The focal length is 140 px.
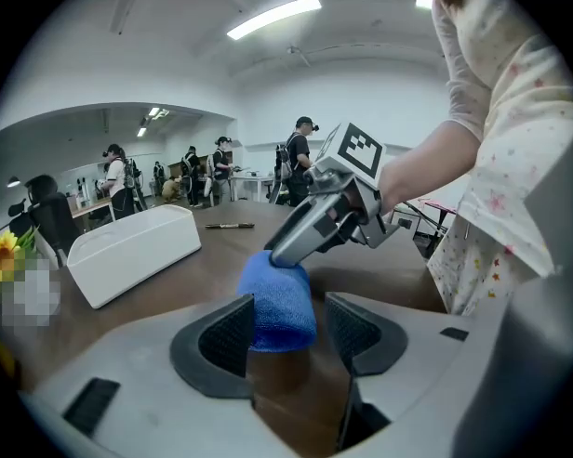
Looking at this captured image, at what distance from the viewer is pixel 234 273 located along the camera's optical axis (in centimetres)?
23.2

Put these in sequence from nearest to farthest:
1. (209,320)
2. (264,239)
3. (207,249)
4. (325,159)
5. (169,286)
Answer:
(209,320)
(325,159)
(169,286)
(207,249)
(264,239)

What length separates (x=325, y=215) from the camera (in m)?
0.141

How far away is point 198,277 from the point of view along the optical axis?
0.710ft

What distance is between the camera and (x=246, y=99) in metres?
2.437

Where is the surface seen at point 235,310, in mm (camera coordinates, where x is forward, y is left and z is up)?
(85, 34, -55)

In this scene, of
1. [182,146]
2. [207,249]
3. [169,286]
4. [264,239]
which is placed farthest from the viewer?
[182,146]

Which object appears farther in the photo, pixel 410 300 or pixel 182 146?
pixel 182 146

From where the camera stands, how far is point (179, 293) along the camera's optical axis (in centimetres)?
18.0

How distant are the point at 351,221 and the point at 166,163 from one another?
6524 mm

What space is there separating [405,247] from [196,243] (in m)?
0.517

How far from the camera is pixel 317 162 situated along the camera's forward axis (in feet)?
0.557

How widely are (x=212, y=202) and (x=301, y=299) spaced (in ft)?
12.464

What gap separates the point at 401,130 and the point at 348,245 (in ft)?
8.406

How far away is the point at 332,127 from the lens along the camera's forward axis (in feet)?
6.709

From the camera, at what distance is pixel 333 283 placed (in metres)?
0.213

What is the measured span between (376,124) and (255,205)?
2.441m

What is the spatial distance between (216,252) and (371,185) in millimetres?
308

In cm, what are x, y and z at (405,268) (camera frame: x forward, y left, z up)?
(23.0, -24.1, -8.3)

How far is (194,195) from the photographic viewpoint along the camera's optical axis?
3.242 meters

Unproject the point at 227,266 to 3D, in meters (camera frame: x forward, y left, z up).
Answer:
(0.250, 0.111, -0.070)

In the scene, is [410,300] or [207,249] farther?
[207,249]

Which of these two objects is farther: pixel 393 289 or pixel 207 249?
pixel 207 249
